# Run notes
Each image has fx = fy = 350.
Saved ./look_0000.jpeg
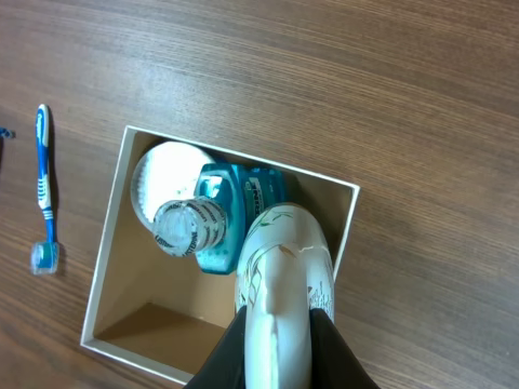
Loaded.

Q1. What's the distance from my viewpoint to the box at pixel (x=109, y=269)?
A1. 30.2 cm

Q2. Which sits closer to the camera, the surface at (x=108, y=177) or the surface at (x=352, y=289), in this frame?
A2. The surface at (x=352, y=289)

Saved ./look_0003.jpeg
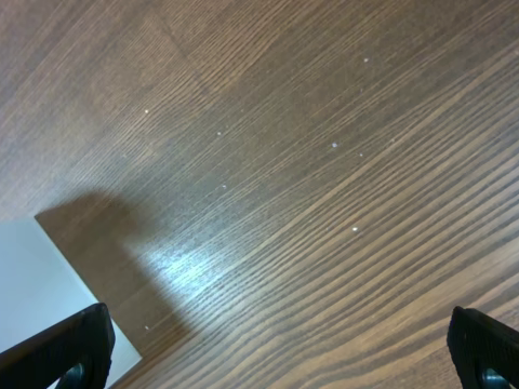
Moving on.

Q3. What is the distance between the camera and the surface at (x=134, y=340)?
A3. 35.1 cm

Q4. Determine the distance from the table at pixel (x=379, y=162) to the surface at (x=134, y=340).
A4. 28.4 cm

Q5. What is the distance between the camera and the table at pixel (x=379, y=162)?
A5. 26.0 cm

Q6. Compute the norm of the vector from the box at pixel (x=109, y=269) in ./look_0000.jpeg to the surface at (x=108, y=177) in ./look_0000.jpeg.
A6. 13.5 cm

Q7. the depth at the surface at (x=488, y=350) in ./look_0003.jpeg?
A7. 7.4 cm

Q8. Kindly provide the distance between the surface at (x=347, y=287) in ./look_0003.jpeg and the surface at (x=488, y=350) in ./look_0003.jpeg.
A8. 20.8 cm

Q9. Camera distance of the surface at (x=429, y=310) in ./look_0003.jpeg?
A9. 25.8 cm

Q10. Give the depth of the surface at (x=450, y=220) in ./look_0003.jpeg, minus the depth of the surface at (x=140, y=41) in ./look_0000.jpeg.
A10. -14.0 cm

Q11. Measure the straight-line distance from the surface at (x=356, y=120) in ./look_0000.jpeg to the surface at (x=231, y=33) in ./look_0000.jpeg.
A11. 15.6 cm

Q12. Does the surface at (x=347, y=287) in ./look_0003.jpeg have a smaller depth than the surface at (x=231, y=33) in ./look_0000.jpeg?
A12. Yes

